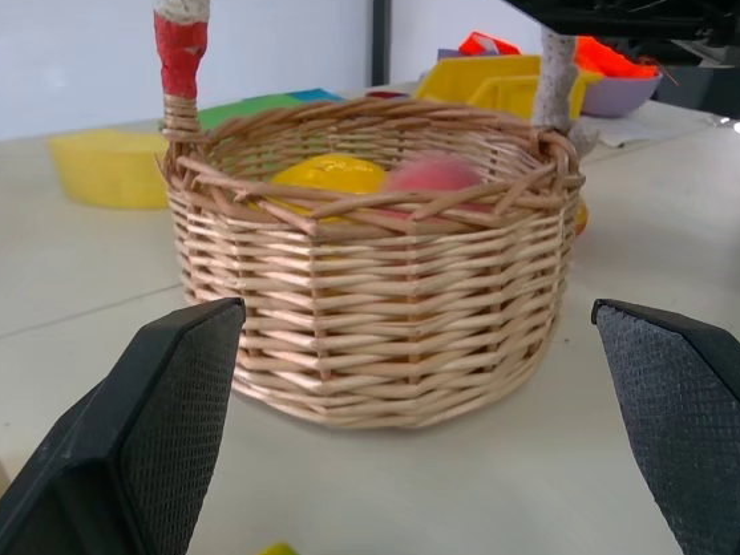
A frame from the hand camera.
Distance between the spot at (407, 387) and the spot at (516, 393) please
Give it in cm. -> Roughly 7.8 centimetres in a straight line.
Distance between the spot at (299, 384) and the spot at (185, 312) please
Give it in cm. -> Roughly 11.5 centimetres in a straight line.
Distance between the spot at (142, 449) and the spot at (215, 182) please
Give it in cm. -> Roughly 13.5 centimetres in a straight line.
Camera-to-spot at (516, 393) range? Give it in cm. -> Somewhere near 24.9 centimetres.
Ranking the spot at (215, 182) and the spot at (142, 449) by distance from the camera, which comes out farther? -> The spot at (215, 182) is further.
Need depth of the spot at (185, 312) from the camera. Give it in cm. -> The camera is 8.9 centimetres from the spot at (185, 312).
Are the camera and the spot at (299, 384) more than 8.7 centimetres apart? Yes or no? -> yes
How far is the spot at (407, 387) from where the picture was taken? Give it in cm. -> Its depth is about 19.7 centimetres.
